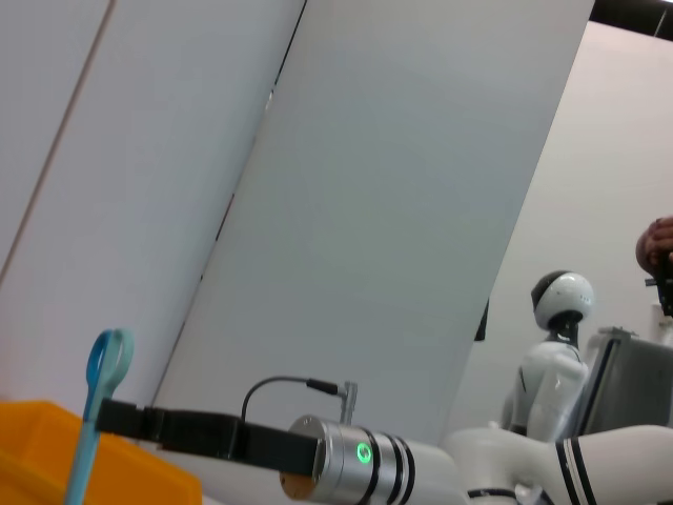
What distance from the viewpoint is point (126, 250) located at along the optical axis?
0.716 meters

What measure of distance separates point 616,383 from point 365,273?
1349mm

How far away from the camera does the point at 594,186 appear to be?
2.828 metres

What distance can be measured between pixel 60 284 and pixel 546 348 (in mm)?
1677

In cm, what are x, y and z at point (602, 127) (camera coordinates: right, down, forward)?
(120.6, -56.4, 286.3)

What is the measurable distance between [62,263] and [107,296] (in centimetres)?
10.2

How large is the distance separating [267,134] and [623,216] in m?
2.291

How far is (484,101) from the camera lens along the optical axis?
2.911ft

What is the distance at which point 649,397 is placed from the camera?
6.220 feet

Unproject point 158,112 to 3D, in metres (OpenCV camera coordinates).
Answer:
(-0.182, -0.152, 0.685)

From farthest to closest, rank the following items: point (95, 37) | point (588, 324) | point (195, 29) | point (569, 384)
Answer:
point (588, 324)
point (569, 384)
point (195, 29)
point (95, 37)

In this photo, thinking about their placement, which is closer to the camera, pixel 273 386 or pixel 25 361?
pixel 25 361

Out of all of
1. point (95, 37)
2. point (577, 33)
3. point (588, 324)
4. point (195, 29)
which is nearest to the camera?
point (95, 37)

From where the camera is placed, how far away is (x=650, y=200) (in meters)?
2.783

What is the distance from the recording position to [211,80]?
0.770m

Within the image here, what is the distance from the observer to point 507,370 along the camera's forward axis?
2.736 metres

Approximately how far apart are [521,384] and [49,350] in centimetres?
167.0

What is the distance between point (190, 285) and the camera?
2.978 feet

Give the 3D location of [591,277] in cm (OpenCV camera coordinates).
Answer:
(112.4, 9.5, 277.2)

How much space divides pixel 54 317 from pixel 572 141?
2.679m

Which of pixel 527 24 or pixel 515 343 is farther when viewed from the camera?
pixel 515 343

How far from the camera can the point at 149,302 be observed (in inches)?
31.84

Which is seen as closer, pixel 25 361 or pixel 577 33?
pixel 25 361
